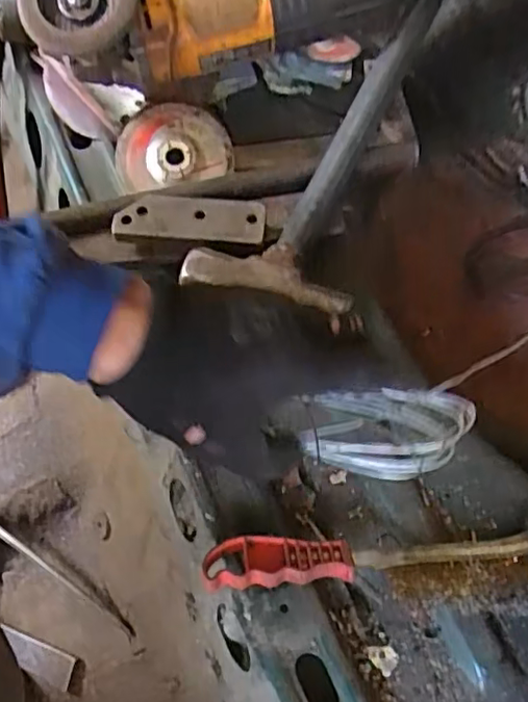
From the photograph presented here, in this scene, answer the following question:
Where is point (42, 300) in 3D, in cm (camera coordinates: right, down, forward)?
(-10.4, -2.2, 29.4)

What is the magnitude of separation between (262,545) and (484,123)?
0.641m

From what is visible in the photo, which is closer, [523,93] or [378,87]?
[378,87]

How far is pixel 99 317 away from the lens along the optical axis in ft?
1.009

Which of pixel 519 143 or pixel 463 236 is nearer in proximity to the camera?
pixel 463 236

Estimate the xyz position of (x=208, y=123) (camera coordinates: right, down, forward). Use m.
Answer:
(-0.048, -0.185, 0.562)

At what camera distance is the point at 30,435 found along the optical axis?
611mm

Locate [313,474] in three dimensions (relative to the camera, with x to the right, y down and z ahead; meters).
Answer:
(0.035, 0.089, 0.435)

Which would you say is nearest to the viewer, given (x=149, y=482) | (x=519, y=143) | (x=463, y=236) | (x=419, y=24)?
(x=149, y=482)

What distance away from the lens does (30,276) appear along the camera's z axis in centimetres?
29.7

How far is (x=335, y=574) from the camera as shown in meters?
0.377

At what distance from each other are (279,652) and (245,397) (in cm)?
17.3

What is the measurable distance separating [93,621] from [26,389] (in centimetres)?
25.0

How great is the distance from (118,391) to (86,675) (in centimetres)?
38.4

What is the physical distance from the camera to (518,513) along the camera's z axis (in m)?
0.429

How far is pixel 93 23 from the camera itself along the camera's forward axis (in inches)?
19.47

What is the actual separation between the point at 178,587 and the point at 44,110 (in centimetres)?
45.1

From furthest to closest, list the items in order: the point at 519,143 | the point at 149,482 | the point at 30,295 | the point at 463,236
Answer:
the point at 519,143, the point at 463,236, the point at 149,482, the point at 30,295

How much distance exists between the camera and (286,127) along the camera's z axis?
0.595 m

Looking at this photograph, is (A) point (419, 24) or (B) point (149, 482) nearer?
(B) point (149, 482)

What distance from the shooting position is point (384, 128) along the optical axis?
0.568m

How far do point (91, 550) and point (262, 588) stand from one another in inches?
10.31

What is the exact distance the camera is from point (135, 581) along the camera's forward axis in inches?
20.77
